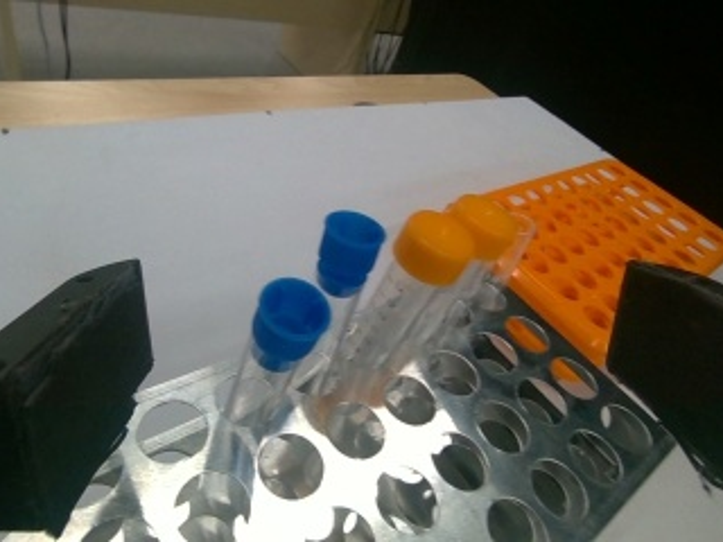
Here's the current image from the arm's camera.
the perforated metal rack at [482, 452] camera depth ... 15.6 centimeters
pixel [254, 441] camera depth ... 13.4 centimeters
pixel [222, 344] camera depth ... 24.2 centimeters
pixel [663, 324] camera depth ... 9.0 centimeters
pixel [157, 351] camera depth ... 22.7 centimeters
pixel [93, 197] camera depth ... 28.5 centimeters
